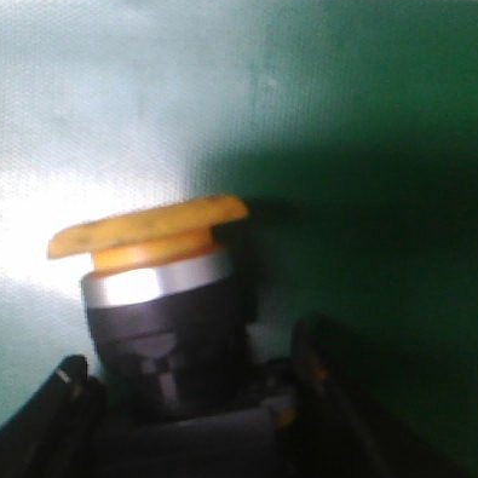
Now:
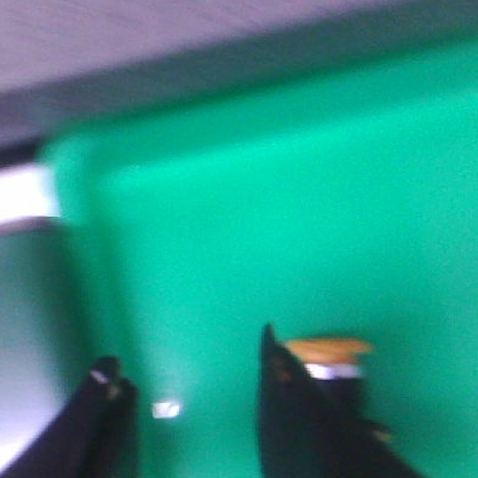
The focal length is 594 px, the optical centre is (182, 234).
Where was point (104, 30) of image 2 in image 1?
out of view
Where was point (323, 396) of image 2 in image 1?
on the gripper
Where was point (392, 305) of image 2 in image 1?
out of view
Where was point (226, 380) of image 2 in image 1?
out of view
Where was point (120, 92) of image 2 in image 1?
out of view
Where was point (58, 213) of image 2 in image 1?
out of view
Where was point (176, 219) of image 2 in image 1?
out of view
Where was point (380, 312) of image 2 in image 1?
out of view
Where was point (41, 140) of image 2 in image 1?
out of view
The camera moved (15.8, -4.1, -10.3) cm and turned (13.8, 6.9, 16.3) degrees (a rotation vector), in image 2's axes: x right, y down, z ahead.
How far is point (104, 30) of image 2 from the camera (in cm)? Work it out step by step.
Match in image 1: out of view, so can't triangulate
Estimated depth ≈ 23.7 cm
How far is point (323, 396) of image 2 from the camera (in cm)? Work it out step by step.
Match in image 1: it moves with the camera, so can't triangulate
Estimated depth ≈ 9.1 cm
